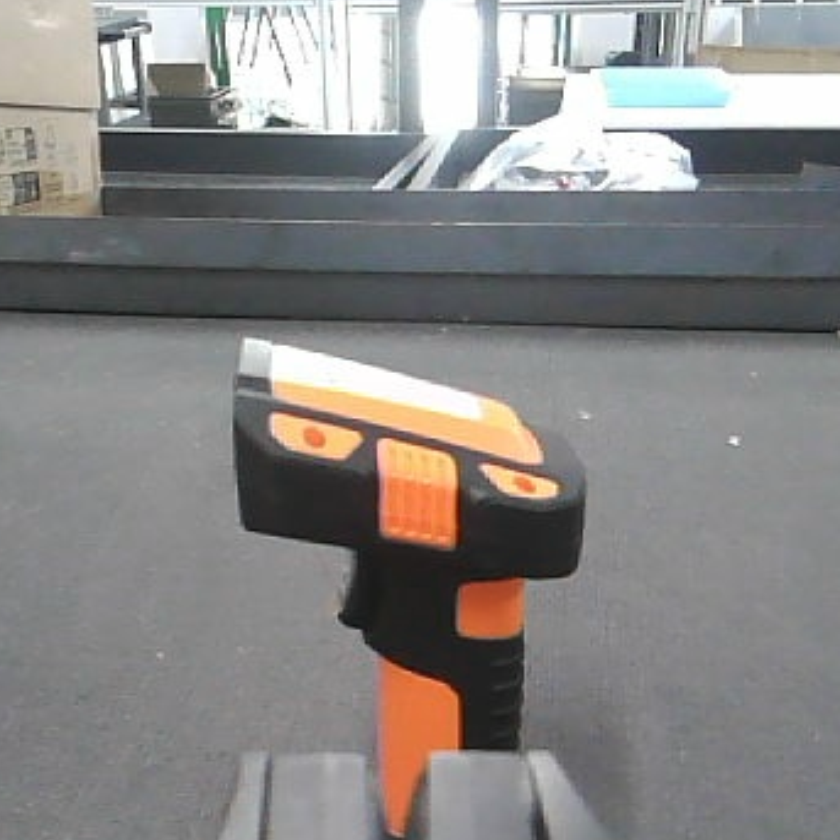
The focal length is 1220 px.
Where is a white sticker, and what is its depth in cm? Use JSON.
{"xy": [297, 366], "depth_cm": 32.5}
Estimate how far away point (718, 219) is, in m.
1.143
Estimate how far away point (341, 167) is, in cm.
182.9
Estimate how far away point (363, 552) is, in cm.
32.2
